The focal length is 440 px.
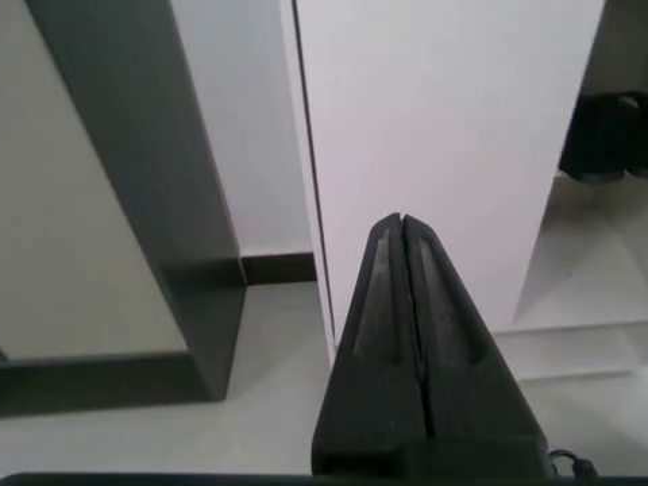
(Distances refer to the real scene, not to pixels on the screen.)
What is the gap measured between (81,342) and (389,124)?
48.5 cm

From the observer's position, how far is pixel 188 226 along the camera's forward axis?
0.61 m

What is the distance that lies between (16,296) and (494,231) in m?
0.55

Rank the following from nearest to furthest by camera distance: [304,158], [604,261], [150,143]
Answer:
[304,158] < [150,143] < [604,261]

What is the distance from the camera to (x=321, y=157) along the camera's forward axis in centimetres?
41.8

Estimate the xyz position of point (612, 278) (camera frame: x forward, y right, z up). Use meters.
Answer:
(0.643, 0.441, -0.055)

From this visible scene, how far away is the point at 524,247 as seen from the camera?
1.636 ft

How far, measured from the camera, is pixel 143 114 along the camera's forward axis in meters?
0.51

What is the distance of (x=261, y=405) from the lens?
708 millimetres

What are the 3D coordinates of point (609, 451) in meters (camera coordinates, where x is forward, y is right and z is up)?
(0.599, 0.410, -0.300)

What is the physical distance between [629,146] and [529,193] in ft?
0.57

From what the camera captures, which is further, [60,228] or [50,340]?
[50,340]

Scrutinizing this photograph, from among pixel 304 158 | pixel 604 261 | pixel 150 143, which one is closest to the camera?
pixel 304 158

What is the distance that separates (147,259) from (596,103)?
60.2 centimetres

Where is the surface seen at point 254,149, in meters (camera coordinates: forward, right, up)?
(0.720, -0.109, 0.148)

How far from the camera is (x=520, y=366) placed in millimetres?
683

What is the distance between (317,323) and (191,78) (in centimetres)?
44.5

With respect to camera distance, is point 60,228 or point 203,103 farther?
point 203,103

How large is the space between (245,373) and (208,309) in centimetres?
14.6

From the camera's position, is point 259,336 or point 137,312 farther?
point 259,336

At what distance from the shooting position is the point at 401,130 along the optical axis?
400 mm

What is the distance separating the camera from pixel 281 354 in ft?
2.52

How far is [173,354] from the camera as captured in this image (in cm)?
62.3
